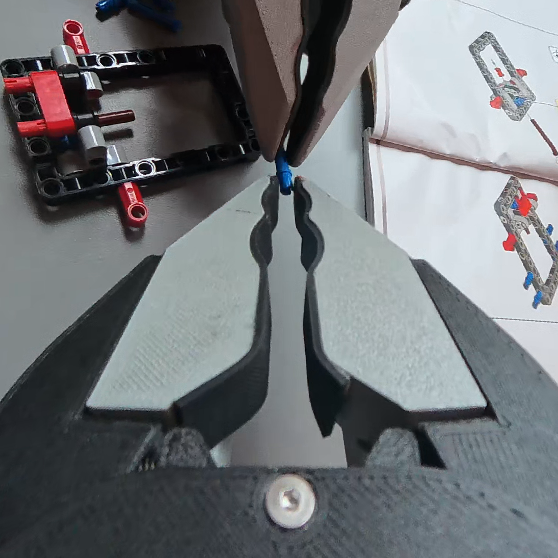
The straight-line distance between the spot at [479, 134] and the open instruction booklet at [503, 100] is 4 cm.
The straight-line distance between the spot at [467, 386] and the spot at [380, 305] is 2 cm.
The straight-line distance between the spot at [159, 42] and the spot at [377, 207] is 13 cm.
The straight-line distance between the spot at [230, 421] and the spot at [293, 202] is 8 cm.
